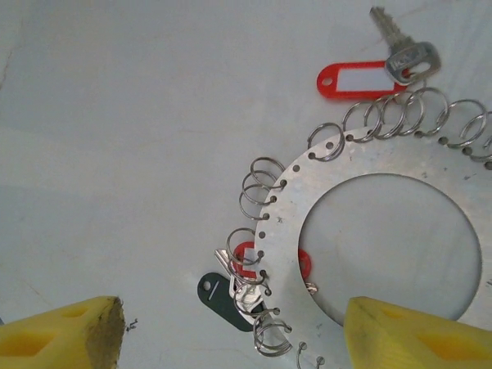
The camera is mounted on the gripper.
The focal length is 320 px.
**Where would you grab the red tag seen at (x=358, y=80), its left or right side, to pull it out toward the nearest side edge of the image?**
right

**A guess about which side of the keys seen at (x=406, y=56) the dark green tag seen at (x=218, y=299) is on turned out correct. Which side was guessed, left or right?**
left

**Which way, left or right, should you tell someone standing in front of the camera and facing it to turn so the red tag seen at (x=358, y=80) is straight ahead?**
left

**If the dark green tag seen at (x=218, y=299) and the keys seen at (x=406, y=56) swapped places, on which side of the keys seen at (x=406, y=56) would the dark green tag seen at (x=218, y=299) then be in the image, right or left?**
right

